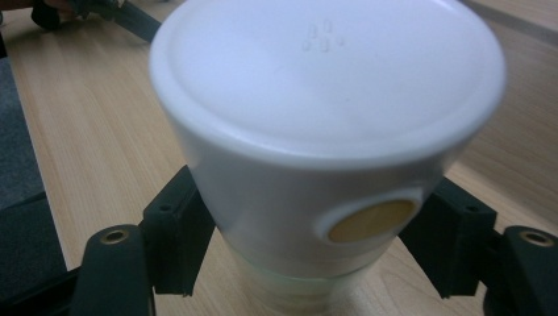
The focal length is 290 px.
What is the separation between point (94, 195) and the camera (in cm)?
21.0

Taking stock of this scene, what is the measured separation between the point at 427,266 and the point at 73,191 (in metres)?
0.236

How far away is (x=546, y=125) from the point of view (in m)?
0.223

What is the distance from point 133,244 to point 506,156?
0.813ft

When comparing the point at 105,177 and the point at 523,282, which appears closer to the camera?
the point at 523,282

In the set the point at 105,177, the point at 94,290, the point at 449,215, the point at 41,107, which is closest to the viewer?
the point at 94,290

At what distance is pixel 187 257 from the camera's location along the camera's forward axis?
0.238ft

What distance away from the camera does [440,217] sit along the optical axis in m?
0.075

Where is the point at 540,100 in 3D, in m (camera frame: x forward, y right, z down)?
(0.240, 0.221, -0.048)

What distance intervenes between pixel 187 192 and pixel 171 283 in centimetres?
2.3

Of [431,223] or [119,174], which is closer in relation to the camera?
[431,223]

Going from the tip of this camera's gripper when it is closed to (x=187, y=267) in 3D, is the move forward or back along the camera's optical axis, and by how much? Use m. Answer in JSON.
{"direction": "back", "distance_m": 0.039}

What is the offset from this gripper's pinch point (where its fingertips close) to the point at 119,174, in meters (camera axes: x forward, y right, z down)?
(0.109, -0.133, 0.006)

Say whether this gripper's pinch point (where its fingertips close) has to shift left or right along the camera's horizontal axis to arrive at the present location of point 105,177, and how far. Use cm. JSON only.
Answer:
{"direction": "left", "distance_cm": 14.2}

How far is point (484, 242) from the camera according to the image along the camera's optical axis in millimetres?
70

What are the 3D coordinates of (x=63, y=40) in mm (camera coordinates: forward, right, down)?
(352, -267, -146)

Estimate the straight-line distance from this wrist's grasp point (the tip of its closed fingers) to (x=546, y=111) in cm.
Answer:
24.6

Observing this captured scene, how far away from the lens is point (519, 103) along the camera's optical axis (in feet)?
0.788

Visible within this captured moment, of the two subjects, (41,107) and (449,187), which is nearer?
(449,187)

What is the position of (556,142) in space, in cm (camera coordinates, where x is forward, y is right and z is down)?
(21.2, 20.7, -1.1)

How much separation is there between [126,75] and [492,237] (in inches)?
12.99

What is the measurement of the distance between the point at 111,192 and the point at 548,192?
30.3 centimetres

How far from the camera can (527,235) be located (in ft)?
0.207

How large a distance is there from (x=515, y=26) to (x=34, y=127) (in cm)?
49.6

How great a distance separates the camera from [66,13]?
0.347 meters

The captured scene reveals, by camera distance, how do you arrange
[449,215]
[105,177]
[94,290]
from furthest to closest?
[105,177] → [449,215] → [94,290]

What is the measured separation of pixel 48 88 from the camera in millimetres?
291
